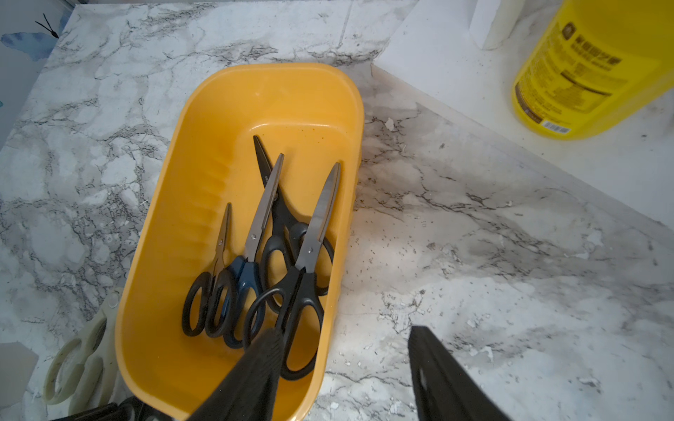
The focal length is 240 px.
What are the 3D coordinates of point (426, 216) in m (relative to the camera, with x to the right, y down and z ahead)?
(0.076, 0.006, 0.204)

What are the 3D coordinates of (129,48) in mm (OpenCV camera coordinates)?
(-313, -223, 351)

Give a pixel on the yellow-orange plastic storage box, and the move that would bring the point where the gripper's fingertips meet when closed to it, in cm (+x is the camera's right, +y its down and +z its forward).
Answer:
(190, 204), offset (-13.5, -5.5, 11.9)

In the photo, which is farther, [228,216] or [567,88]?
[228,216]

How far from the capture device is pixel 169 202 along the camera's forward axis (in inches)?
7.76

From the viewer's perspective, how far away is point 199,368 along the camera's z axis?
0.187 metres

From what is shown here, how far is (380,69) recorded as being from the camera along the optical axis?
0.231 metres

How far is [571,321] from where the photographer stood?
0.545 ft

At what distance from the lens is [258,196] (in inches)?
9.33

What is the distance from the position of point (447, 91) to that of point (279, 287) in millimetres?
213

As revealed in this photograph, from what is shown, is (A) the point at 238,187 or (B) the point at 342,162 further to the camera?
(A) the point at 238,187

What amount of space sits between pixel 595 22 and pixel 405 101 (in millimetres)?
134

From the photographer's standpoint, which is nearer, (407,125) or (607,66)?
(607,66)

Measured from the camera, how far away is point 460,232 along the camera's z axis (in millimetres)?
195

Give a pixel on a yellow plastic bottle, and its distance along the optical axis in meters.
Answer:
[591, 73], 0.124 meters

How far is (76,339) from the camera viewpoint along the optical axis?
0.246 meters

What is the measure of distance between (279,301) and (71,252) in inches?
11.31

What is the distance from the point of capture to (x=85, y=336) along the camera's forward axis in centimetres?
24.3

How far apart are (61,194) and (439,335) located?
0.479 meters
